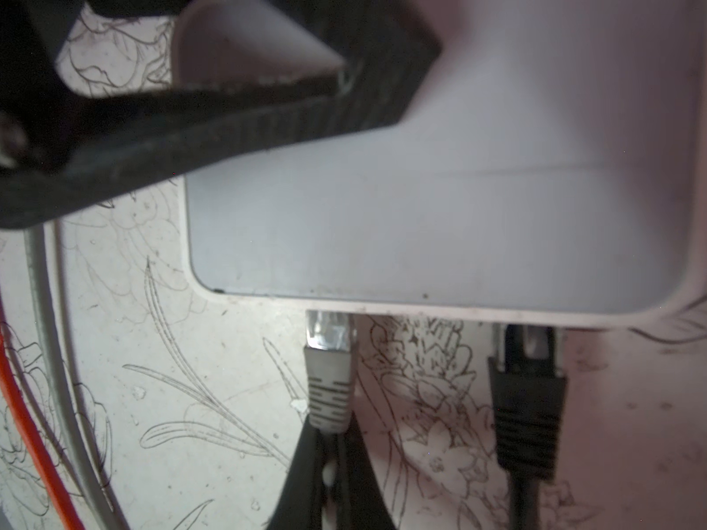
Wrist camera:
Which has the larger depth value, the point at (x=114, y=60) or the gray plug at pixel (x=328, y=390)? The point at (x=114, y=60)
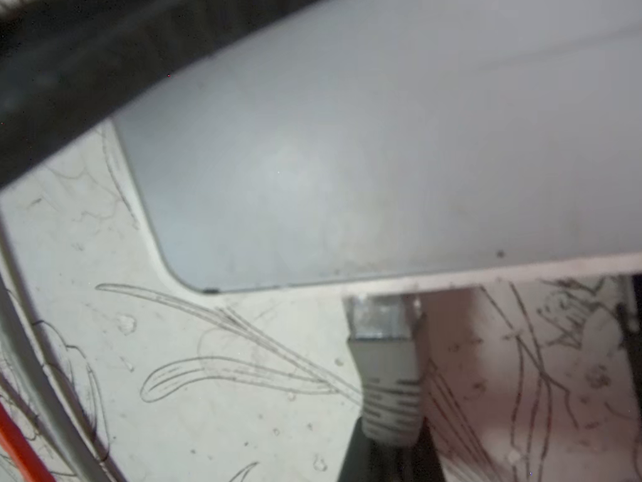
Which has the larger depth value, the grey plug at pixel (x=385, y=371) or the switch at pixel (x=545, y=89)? The grey plug
